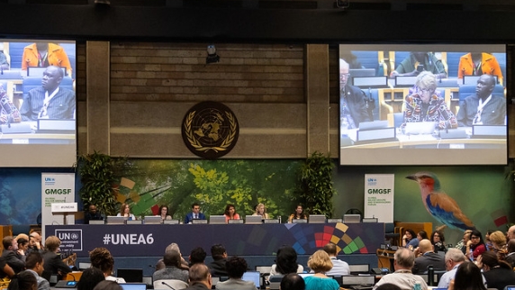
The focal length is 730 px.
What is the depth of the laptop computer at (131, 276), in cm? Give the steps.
Endpoints: (116, 275), (143, 275)
Physical size ≈ 34.5 cm
Size in pixels = 143 - 116 = 27 px
Depth = focal length · physical size / size in pixels = 730 · 34.5 / 27 = 932.8 cm
